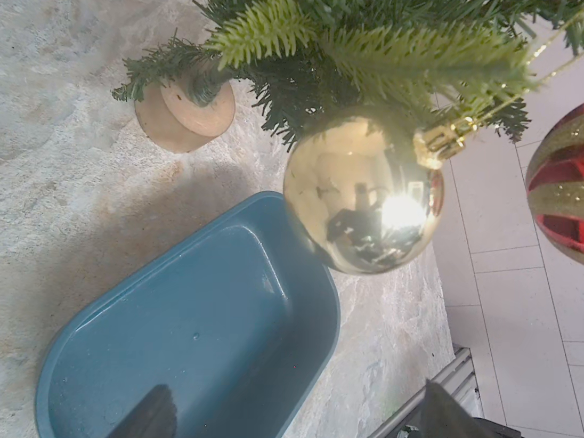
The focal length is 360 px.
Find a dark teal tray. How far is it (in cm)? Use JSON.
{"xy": [220, 323], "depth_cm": 33.3}
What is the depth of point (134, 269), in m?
0.29
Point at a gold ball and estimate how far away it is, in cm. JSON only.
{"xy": [363, 187], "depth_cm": 11.2}
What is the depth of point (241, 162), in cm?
39.0
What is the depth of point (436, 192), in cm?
11.7
